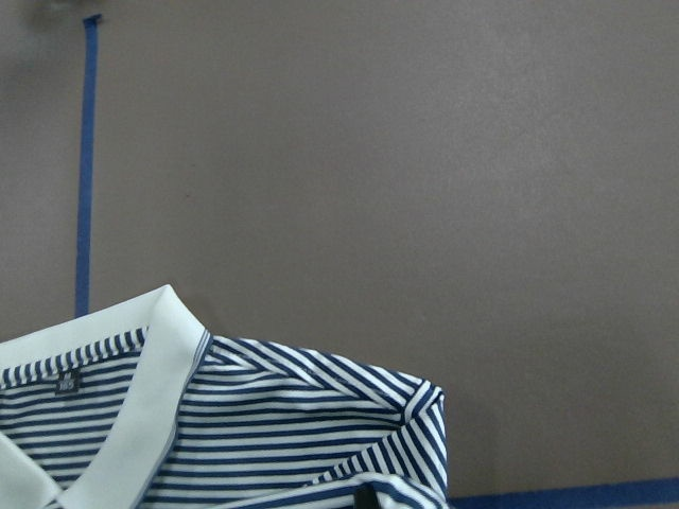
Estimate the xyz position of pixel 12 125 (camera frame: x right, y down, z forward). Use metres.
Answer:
(-0.240, -0.093, 0.357)

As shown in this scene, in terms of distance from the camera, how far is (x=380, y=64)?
301mm

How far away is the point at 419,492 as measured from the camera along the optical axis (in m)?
0.18

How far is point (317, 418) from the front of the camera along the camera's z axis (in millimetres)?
244

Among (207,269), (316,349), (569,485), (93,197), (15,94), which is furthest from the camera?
(15,94)

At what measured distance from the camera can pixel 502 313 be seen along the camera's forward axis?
0.25 metres

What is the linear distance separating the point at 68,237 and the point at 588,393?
1.036 feet

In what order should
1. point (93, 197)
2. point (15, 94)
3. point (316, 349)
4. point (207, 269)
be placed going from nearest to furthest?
point (316, 349), point (207, 269), point (93, 197), point (15, 94)

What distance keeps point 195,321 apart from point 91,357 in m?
0.07

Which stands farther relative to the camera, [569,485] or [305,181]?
[305,181]

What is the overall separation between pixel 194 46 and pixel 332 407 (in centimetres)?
25.8

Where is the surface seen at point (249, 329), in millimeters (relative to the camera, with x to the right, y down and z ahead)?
(-51, 43, 275)

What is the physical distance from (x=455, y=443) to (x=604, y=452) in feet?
0.21

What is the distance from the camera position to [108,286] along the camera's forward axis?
30.3 centimetres

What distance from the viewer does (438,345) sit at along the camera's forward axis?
0.817 ft

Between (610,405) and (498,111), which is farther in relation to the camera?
(498,111)

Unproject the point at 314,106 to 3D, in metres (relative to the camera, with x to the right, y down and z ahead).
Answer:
(-0.016, -0.091, 0.304)

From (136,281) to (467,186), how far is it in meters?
0.20

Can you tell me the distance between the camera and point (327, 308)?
267 millimetres

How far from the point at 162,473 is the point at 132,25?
0.30 m

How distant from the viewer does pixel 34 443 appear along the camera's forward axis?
0.28 metres

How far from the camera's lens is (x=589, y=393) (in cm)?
22.8

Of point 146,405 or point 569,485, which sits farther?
point 146,405
